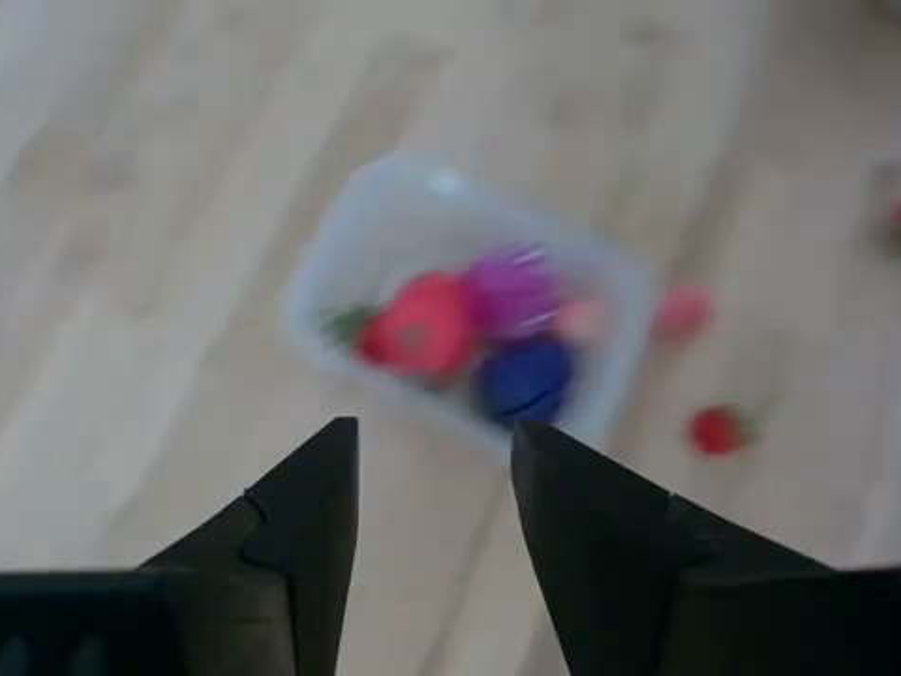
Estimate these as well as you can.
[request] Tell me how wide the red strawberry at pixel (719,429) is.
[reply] 1.3 inches
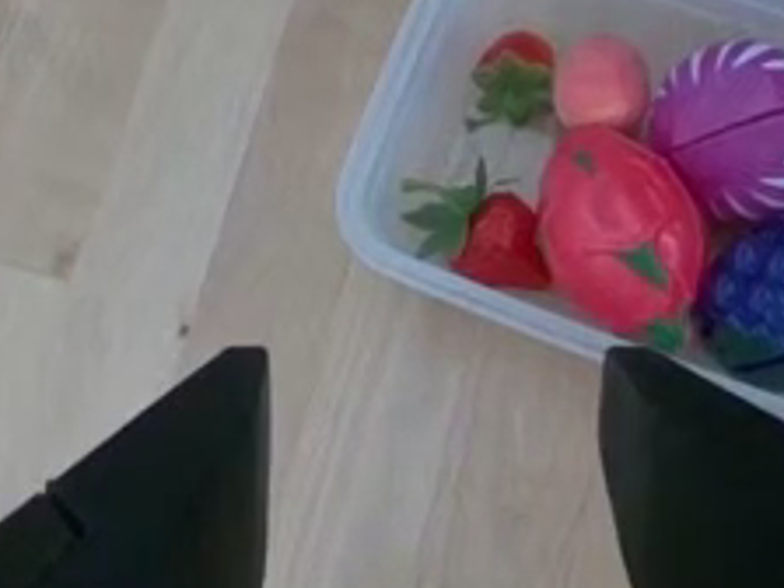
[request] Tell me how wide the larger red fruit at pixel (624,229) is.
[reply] 1.9 inches
